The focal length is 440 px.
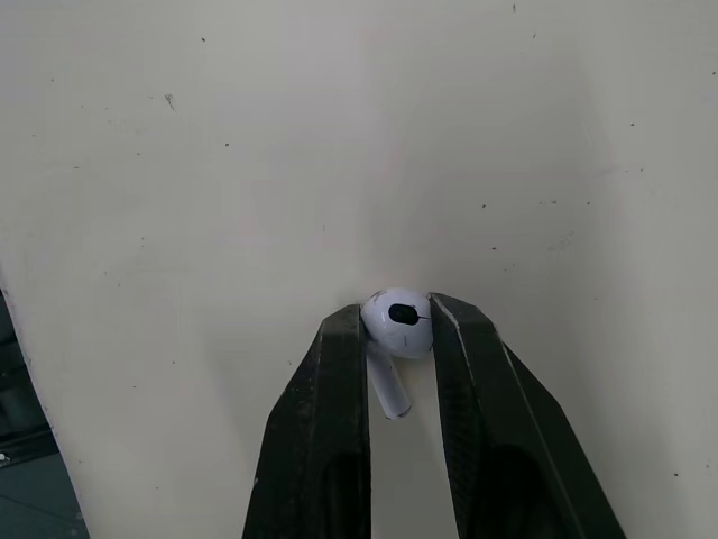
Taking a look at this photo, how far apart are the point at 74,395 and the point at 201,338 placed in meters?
0.037

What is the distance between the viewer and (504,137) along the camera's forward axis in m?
0.100

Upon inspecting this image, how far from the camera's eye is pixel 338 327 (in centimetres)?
8.1

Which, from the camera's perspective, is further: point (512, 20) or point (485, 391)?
point (512, 20)

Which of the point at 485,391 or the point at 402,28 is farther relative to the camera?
the point at 402,28

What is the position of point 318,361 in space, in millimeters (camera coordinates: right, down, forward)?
(-7, 15, 73)

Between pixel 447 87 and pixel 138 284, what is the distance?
8.6 cm

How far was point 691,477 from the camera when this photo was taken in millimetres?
110

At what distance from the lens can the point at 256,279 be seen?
105 mm

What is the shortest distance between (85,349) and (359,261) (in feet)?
0.237

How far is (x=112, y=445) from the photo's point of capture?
0.366 ft

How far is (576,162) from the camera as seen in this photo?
99mm

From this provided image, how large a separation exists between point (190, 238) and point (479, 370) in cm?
7.3

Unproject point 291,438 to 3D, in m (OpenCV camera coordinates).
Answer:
(-0.010, 0.025, 0.064)

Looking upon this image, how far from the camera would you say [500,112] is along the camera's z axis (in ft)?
0.324

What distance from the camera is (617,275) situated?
0.103 metres

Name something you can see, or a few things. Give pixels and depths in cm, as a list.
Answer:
- earbud (396, 335): 9.2 cm
